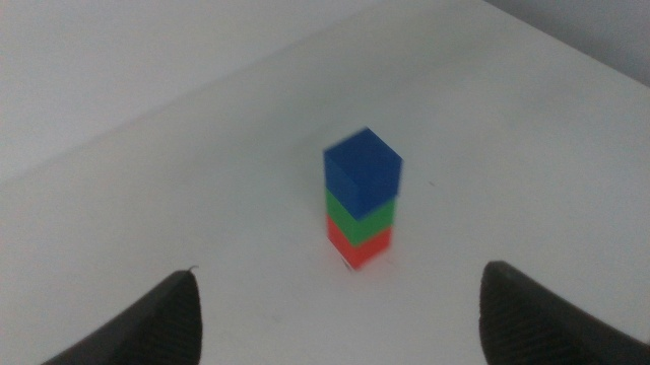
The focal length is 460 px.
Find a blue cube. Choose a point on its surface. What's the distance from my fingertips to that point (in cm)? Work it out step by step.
Where the fingertips would meet: at (344, 295), depth ~ 11.9 cm
Blue cube: at (362, 161), depth ~ 39.6 cm
Ahead = object depth - fingertip depth = 39.6 - 11.9 = 27.7 cm
Right of the fingertips ~ 2.4 cm
Down from the fingertips ~ -4.9 cm
Straight-line distance = sqrt(ahead**2 + right**2 + down**2) = sqrt(27.7**2 + 2.4**2 + (-4.9)**2) = 28.2 cm
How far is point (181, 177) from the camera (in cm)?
58.6
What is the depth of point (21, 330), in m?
0.477
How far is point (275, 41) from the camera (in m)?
0.714
